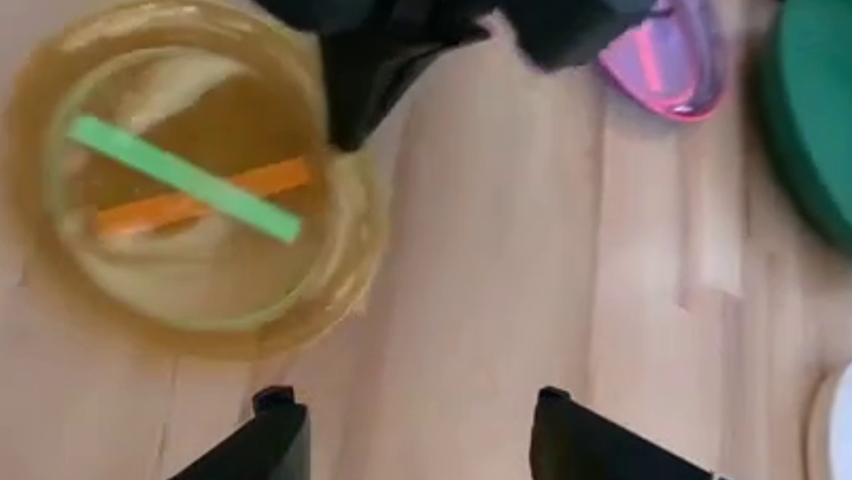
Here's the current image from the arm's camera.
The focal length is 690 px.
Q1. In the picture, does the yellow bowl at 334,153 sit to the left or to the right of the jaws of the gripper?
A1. Left

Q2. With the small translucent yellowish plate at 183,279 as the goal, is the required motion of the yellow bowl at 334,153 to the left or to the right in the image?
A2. Left

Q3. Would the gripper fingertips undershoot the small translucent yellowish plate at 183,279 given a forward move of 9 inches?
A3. No

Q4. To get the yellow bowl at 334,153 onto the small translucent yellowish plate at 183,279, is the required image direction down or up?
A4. Down

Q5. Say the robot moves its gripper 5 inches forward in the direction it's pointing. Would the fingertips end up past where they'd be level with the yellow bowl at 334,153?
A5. No

